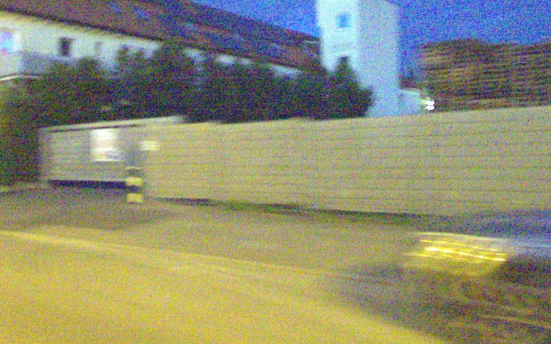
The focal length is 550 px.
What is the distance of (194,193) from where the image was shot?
14.3 metres

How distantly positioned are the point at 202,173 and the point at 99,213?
3227 millimetres

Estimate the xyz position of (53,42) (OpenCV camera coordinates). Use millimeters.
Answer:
(-10258, -5835, 24312)

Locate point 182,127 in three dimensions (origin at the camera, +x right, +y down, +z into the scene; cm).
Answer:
(-243, -113, 1430)

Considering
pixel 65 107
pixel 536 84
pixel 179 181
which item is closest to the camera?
pixel 179 181

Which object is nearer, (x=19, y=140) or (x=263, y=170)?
(x=263, y=170)

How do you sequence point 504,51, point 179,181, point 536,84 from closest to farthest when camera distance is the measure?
point 179,181
point 536,84
point 504,51

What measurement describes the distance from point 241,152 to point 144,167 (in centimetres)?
337

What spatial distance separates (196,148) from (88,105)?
10.9 m

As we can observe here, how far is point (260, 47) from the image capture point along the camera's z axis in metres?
39.3

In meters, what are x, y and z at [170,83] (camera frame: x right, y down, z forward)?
(-5.17, -4.24, 26.80)

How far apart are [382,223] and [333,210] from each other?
2097 millimetres

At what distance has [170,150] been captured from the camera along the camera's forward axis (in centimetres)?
1456

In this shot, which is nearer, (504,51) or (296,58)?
(504,51)

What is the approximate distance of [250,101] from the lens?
33531 millimetres

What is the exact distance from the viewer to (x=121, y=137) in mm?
18403

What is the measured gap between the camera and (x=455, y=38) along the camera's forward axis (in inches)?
736

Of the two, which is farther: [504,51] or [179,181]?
[504,51]

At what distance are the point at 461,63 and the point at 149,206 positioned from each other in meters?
11.3

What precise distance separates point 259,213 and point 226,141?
3.11 metres

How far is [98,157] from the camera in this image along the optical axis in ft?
63.0

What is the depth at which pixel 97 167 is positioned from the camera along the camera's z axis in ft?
63.2

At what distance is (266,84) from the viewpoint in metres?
34.2
